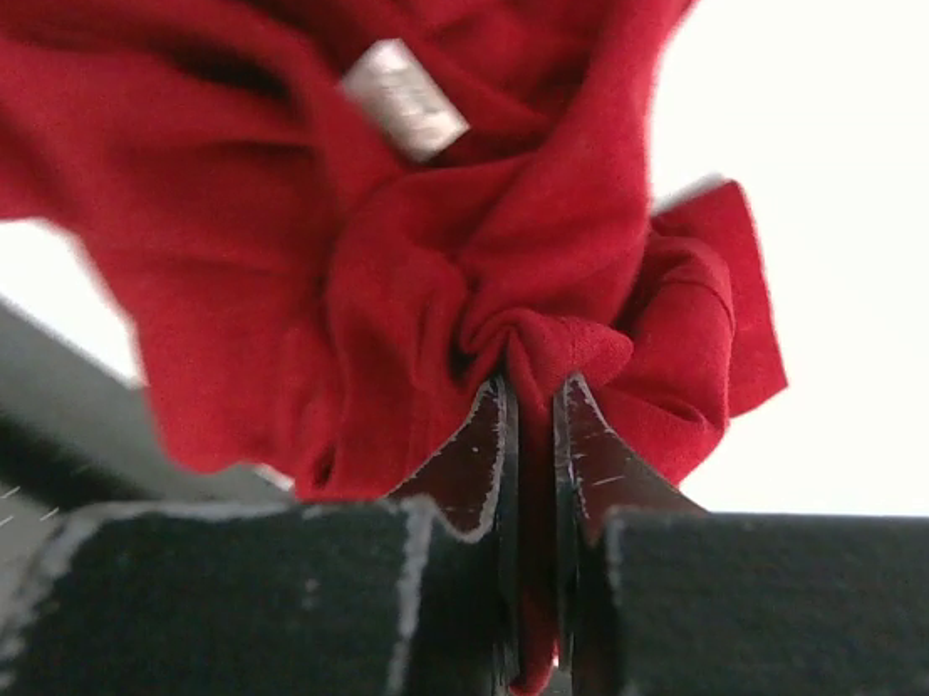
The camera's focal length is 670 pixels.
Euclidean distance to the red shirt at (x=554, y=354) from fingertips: 0.5 in
